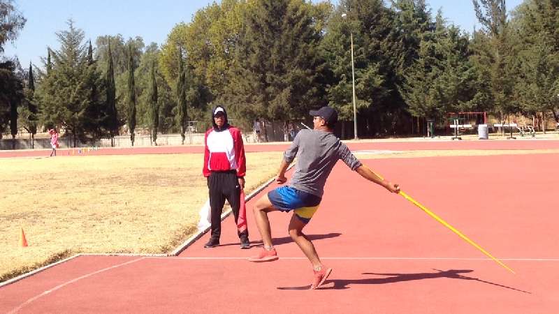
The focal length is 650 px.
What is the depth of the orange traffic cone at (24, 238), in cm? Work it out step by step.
Opposite edges: (22, 228), (25, 247)
Actual size ~ 27.5 cm
Apparent size = sqrt((25 - 22)**2 + (247 - 228)**2) = 19 px
Distance = focal length * actual size / apparent size = 650 * 27.5 / 19 = 940.8 cm
